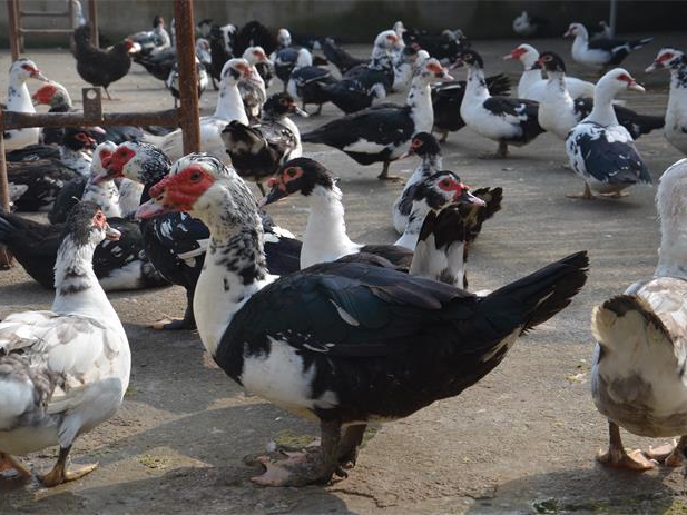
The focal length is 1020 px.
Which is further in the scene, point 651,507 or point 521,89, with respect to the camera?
point 521,89

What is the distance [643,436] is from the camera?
3727mm

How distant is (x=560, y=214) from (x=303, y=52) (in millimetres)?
7140

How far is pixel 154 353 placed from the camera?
5.02 metres

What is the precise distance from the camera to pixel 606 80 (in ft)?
26.9

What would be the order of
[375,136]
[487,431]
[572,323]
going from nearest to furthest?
[487,431] < [572,323] < [375,136]

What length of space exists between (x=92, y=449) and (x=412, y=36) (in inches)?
517

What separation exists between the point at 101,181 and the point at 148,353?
1.59m

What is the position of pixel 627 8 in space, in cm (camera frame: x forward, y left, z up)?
(2022, -561, 493)

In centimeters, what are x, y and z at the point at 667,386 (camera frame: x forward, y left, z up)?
(331, -105, -42)

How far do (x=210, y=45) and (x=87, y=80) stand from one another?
1.82 m

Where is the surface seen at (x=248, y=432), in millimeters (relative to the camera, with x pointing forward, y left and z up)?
(4088, 378, -697)

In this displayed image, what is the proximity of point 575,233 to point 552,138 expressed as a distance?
12.4 feet

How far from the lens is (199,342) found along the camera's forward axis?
514 cm

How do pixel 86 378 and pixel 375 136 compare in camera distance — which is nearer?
pixel 86 378

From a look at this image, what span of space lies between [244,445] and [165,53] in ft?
36.2

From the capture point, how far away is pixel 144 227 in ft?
17.4

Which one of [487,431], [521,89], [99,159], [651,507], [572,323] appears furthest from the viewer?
[521,89]

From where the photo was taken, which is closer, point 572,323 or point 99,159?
point 572,323

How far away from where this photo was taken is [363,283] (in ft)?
11.7

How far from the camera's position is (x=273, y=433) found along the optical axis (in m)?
4.08

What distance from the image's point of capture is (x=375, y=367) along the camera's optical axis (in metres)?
3.44

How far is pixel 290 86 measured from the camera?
12675mm
